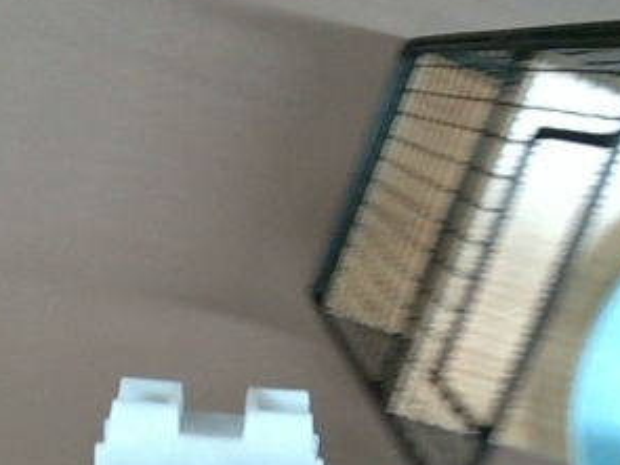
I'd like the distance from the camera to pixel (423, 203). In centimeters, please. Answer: 45.3
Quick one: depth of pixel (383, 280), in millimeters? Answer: 465
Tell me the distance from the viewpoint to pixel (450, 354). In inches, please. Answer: 13.2
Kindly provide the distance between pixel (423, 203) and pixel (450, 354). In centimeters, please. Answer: 13.5
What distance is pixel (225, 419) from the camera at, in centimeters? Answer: 14.5
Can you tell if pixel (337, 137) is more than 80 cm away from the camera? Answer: No.
